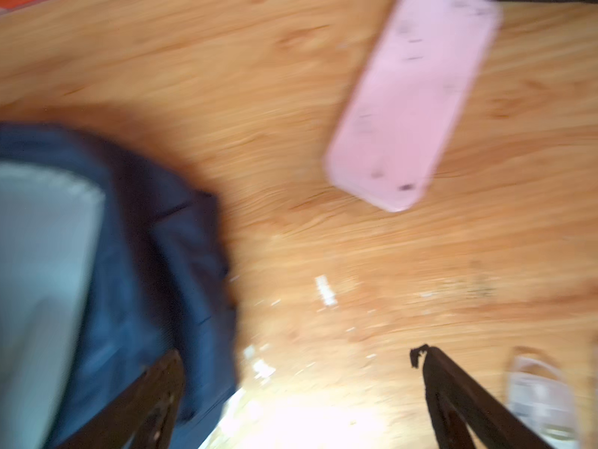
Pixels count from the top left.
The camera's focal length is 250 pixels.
1. How far away from the viewer does the pink phone located at (410, 105) sit?
Around 22.8 cm
2. Say whether the spot at (269, 345) is located less than 10 cm from the camera that shot this. (Y/N)
N
3. Which is more close to camera, the spot at (145, 424) or the spot at (128, 29)?
The spot at (145, 424)
4. At what distance from the camera does the spot at (252, 353) appear?
Around 24.7 cm
5. Tell me the distance from the viewpoint to the spot at (178, 389).
Around 9.3 cm
6. Estimate depth: the spot at (462, 332).
Around 22.2 cm
7. How far is it from the pink phone located at (410, 105) over to the spot at (462, 332)?
Around 19.7 cm
